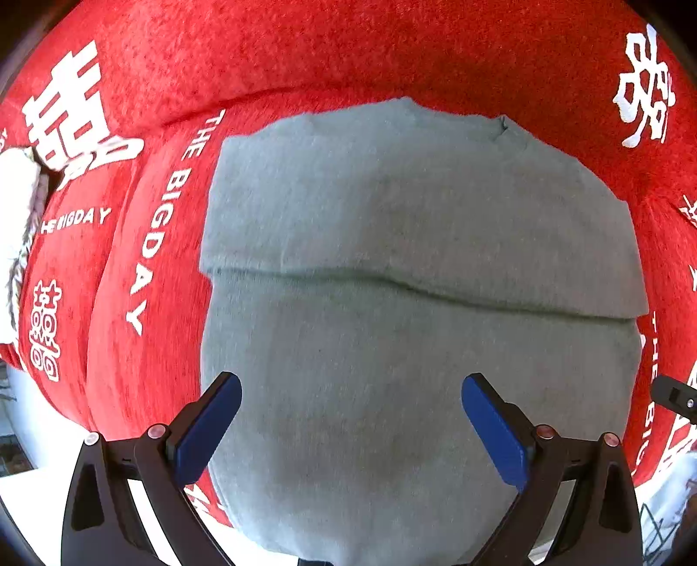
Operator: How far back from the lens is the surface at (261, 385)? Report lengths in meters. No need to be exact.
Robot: 0.17
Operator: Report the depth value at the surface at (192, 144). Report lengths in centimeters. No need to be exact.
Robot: 27
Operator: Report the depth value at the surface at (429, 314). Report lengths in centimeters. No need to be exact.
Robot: 17
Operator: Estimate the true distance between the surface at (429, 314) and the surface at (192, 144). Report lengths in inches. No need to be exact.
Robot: 14
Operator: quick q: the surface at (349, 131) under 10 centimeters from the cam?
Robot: no
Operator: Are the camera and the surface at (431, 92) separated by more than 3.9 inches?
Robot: yes
